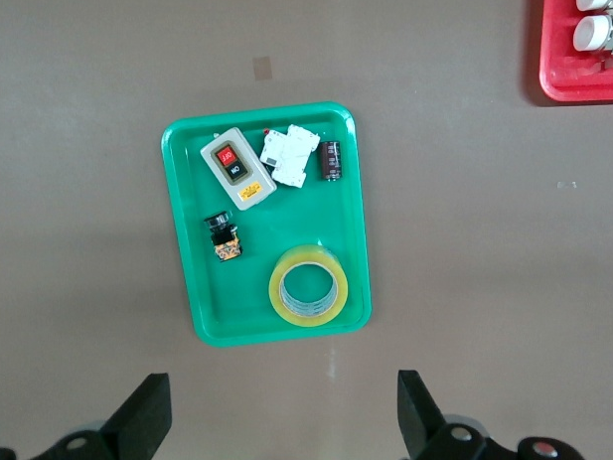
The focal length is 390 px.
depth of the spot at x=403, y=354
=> The camera is 615 millimetres from the spot at x=403, y=354.
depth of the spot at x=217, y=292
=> The camera is 587 millimetres from the spot at x=217, y=292.
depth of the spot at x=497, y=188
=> The camera is 566 millimetres from the spot at x=497, y=188.
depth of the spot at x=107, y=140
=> The camera is 541 millimetres from the spot at x=107, y=140.
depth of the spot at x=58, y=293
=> The camera is 582 millimetres from the spot at x=58, y=293.
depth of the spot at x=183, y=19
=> The camera is 514 millimetres from the spot at x=183, y=19.
